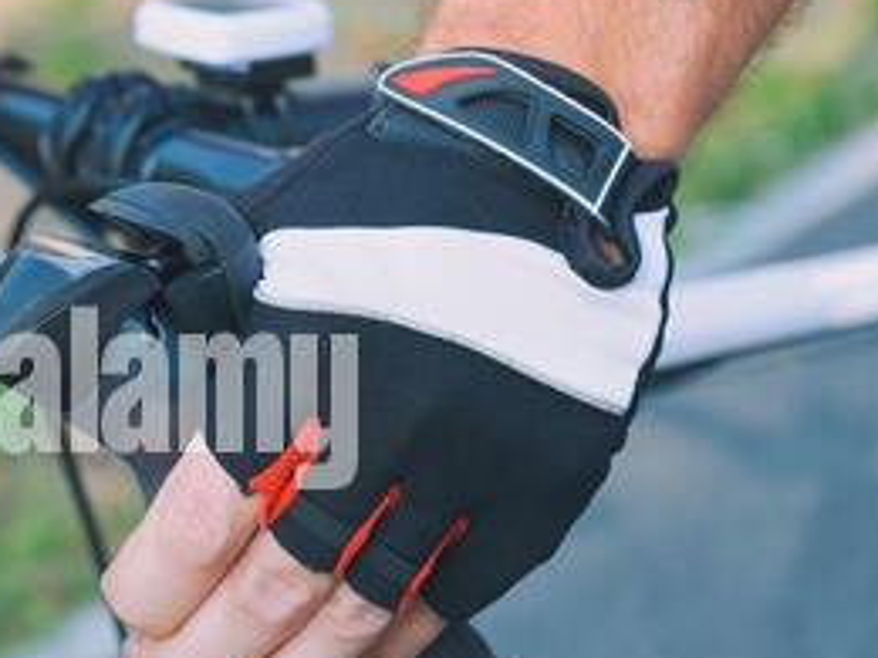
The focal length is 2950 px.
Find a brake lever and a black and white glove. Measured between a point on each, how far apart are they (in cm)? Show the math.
Brake lever: pixel (160, 305), depth ≈ 57.8 cm
Black and white glove: pixel (457, 329), depth ≈ 55.8 cm
Difference across the image ≈ 5.7 cm
Depth difference = 57.8 - 55.8 = 2.0 cm
Distance = √(difference across the image² + depth difference²) = √(5.7² + 2.0²) = 6.0 cm
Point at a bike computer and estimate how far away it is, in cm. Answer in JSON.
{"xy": [234, 28], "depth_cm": 74.5}
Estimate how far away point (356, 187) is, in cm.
57.5
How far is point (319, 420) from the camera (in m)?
0.56
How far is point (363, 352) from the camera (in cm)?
55.9
